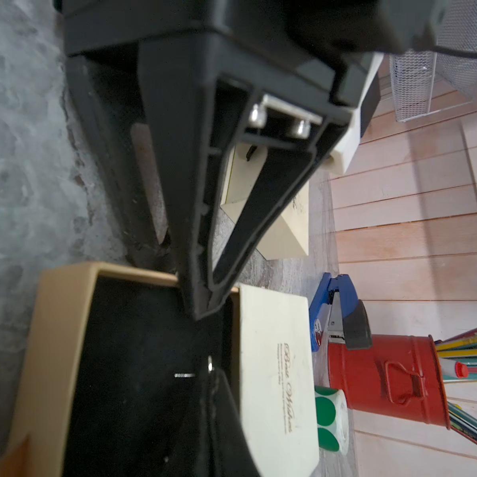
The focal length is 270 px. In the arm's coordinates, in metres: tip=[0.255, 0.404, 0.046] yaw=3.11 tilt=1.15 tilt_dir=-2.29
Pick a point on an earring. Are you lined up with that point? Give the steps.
Earring: pixel (208, 363)
Where the gripper would land if it went straight down: (149, 378)
Gap right in the picture ≈ 0.002 m
Gap up in the picture ≈ 0.007 m
Picture right, in the arm's axes = (cos(yaw), sin(yaw)) = (cos(3.11), sin(3.11)) = (-1.000, 0.032)
Picture up, in the arm's axes = (-sin(yaw), cos(yaw)) = (-0.032, -1.000)
Move = gap right × picture right + gap up × picture up = 0.002 × (-1.000, 0.032) + 0.007 × (-0.032, -1.000) = (-0.002, -0.007) m
Target = tip + move = (0.255, 0.404) + (-0.002, -0.007) = (0.253, 0.397) m
Length of the move = √((-0.002)² + (-0.007)²) = 0.007 m
Lined up (within 0.02 m)? 0.007 < 0.02, so yes
